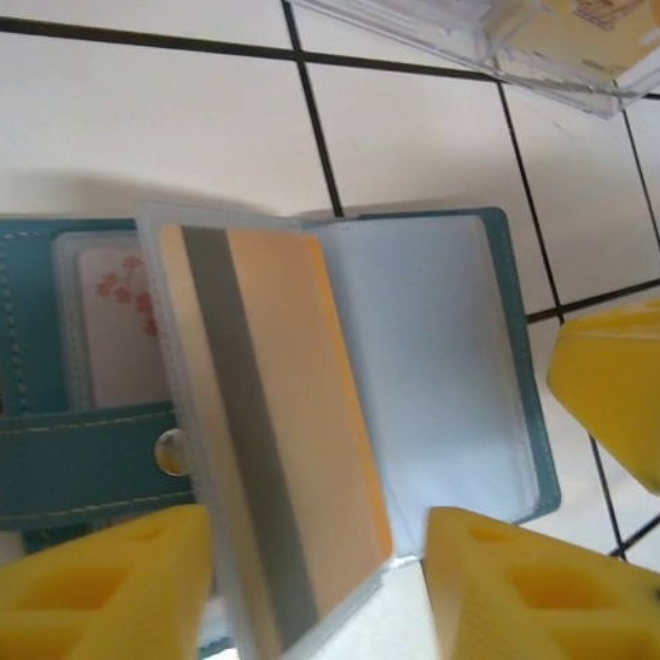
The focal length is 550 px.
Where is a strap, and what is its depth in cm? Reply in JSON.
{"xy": [59, 468], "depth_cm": 10.5}
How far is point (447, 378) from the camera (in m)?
0.164
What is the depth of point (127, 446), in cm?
11.1
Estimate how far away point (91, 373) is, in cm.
11.5
